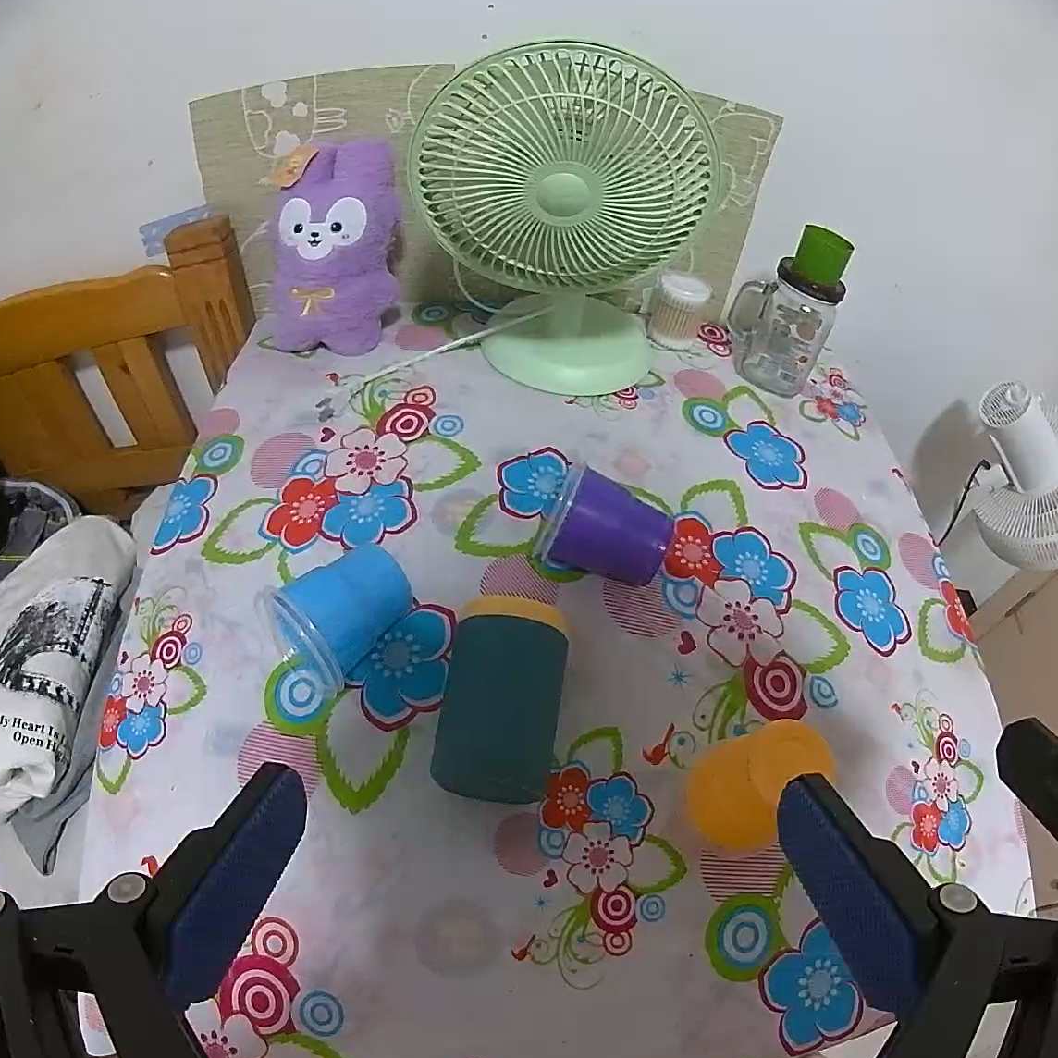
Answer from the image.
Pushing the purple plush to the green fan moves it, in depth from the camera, closer
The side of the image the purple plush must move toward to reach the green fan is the right.
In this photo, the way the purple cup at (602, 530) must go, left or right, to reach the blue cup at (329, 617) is left.
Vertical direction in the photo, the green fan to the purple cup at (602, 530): down.
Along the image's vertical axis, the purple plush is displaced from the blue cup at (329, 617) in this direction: up.
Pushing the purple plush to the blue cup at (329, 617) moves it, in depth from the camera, closer
